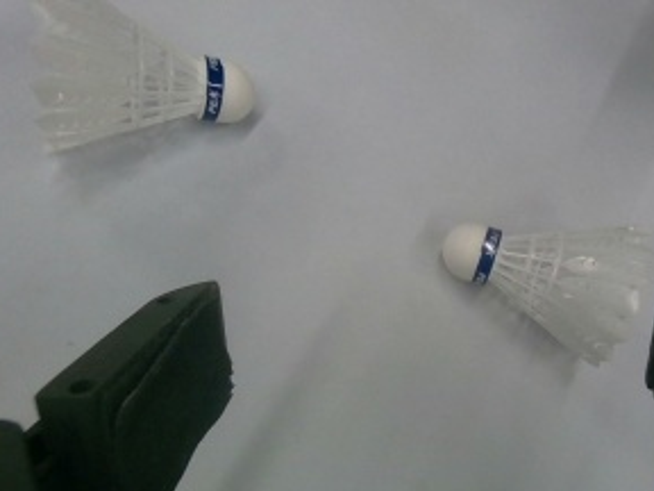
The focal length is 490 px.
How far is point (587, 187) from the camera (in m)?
0.27
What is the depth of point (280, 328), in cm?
20.3
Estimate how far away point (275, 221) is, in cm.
21.5
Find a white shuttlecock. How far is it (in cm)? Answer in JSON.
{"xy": [121, 85], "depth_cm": 17.4}
